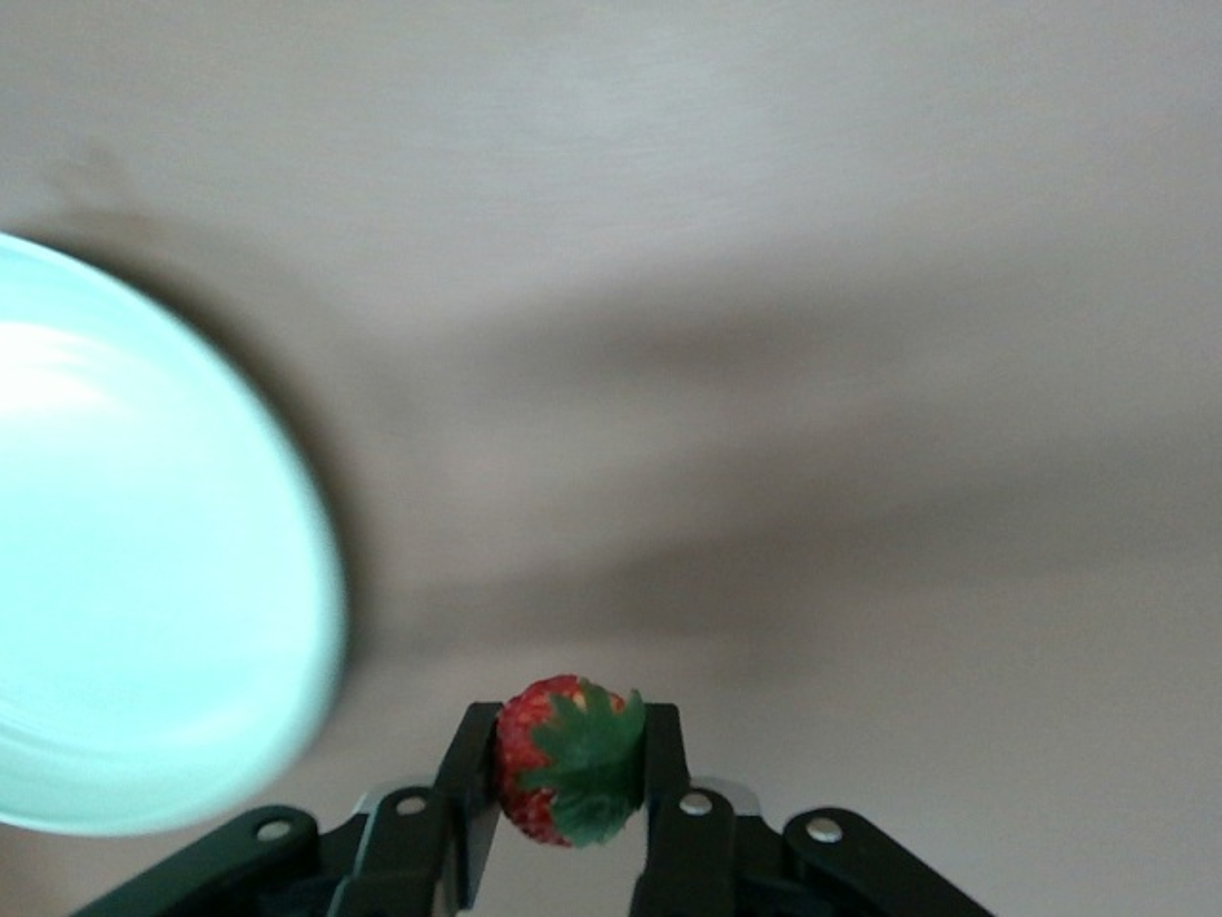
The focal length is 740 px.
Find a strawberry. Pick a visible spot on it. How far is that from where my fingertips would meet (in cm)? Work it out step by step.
Where the fingertips would meet: at (570, 746), depth ≈ 16.4 cm
Strawberry: at (566, 757), depth ≈ 13.6 cm
Ahead = object depth − fingertip depth = 13.6 − 16.4 = -2.8 cm
Right of the fingertips ≈ 0.1 cm
Down from the fingertips ≈ -0.9 cm
Distance = √(ahead² + right² + down²) = √((-2.8)² + 0.1² + (-0.9)²) = 2.9 cm
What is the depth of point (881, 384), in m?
0.212
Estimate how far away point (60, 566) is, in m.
0.244
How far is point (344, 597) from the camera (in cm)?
24.6
